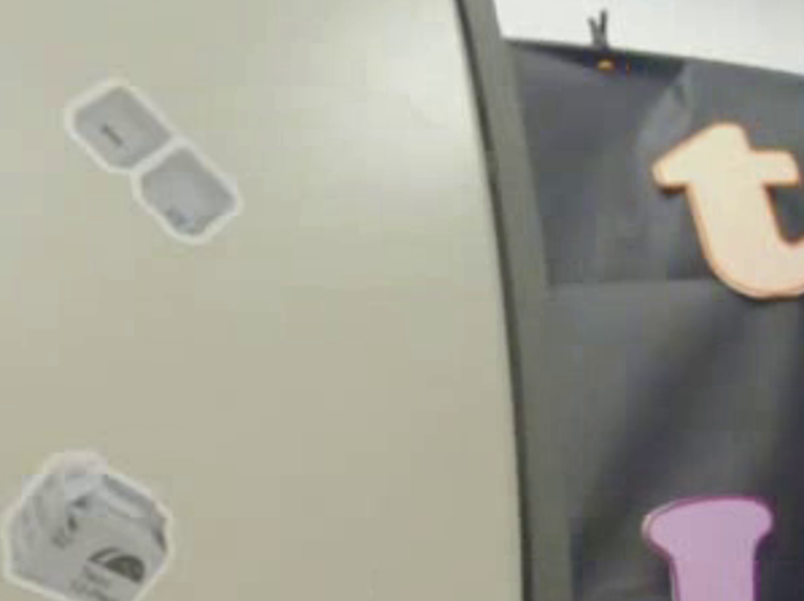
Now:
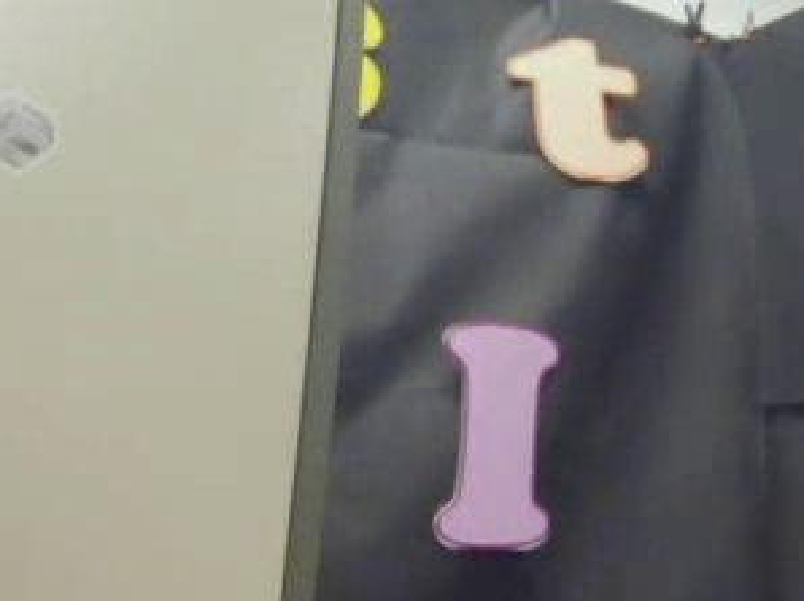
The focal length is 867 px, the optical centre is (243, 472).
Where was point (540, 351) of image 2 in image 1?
[752, 520]
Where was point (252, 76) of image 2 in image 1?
[404, 380]
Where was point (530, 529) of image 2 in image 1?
out of view
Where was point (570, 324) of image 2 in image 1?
[781, 475]
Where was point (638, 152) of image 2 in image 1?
out of view
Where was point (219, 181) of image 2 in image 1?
[385, 566]
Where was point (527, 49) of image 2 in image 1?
[670, 147]
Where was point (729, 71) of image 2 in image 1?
out of view
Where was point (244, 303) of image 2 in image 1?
out of view
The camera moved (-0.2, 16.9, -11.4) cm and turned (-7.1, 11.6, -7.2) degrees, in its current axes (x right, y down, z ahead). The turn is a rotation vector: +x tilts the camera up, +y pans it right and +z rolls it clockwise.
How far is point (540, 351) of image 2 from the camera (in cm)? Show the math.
In image 1: (752, 520)
Lens distortion: too large to triangulate
Depth by eye ≈ 100.3 cm
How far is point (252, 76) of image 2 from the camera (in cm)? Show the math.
In image 1: (404, 380)
Lens distortion: too large to triangulate
Depth by eye ≈ 42.2 cm
